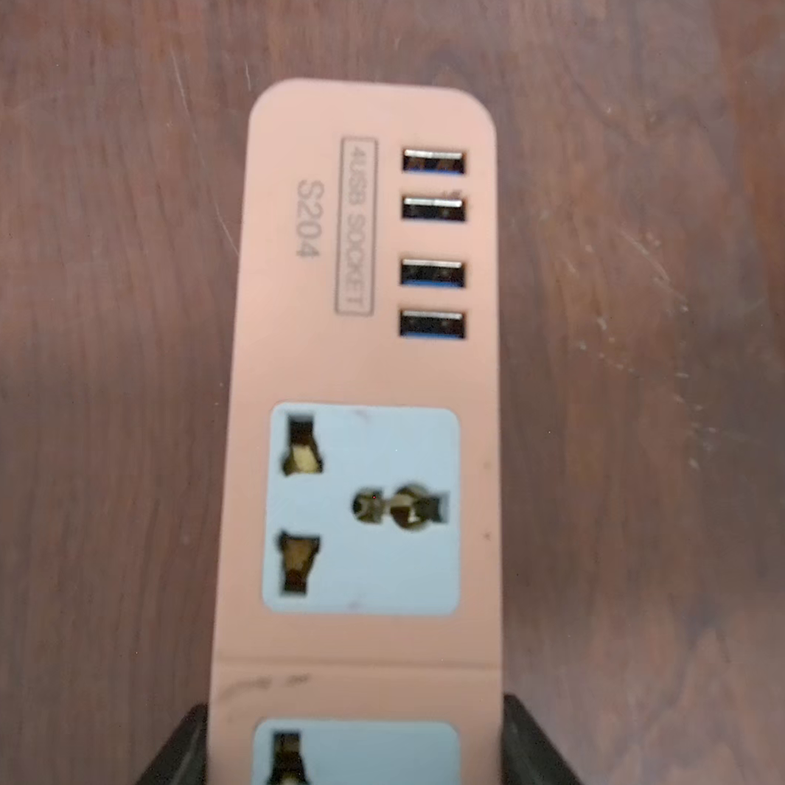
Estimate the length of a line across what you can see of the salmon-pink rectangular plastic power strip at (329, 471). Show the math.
Actual span ≈ 4.2 cm
Edges: (225, 471), (500, 471)
Span in pixels = 500 - 225 = 275 px
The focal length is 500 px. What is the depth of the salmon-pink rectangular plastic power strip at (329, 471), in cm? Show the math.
Depth = focal length × actual span / span in pixels = 500 × 4.2 / 275 = 7.6 cm
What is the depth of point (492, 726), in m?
0.071
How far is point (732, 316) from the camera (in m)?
0.125
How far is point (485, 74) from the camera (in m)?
0.133
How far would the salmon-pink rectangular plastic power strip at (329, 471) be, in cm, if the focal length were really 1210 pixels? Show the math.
Depth = focal length × actual span / span in pixels = 1210 × 4.2 / 275 = 18.5 cm
